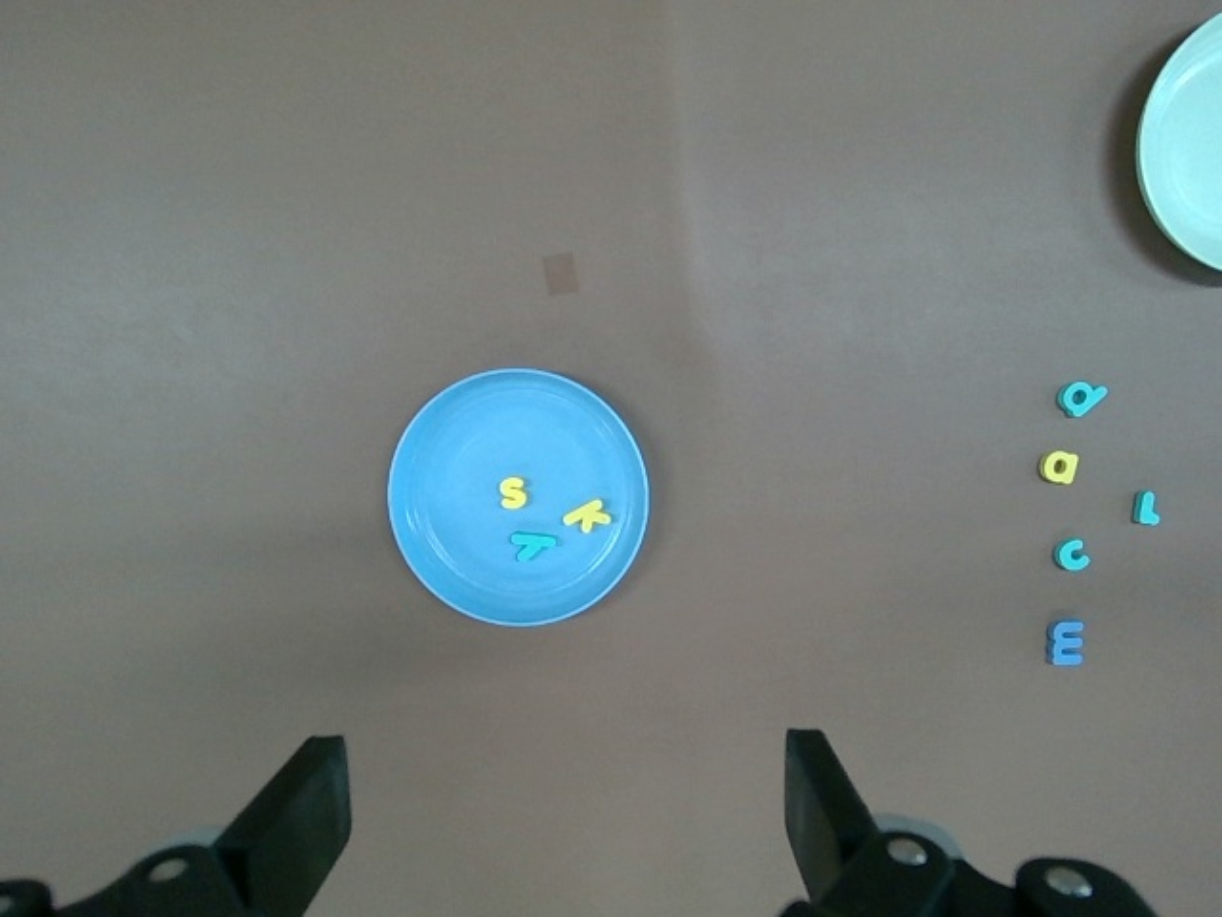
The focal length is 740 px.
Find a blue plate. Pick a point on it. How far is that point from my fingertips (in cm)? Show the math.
Where the fingertips would meet: at (570, 746), depth ≈ 16.4 cm
Blue plate: at (520, 486), depth ≈ 57.6 cm
Ahead = object depth - fingertip depth = 57.6 - 16.4 = 41.2 cm
Right of the fingertips ≈ -6.5 cm
Down from the fingertips ≈ -4.7 cm
Distance = √(ahead² + right² + down²) = √(41.2² + (-6.5)² + (-4.7)²) = 42.0 cm
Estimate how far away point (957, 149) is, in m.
0.554
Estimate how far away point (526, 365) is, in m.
0.573
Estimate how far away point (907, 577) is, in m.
0.593
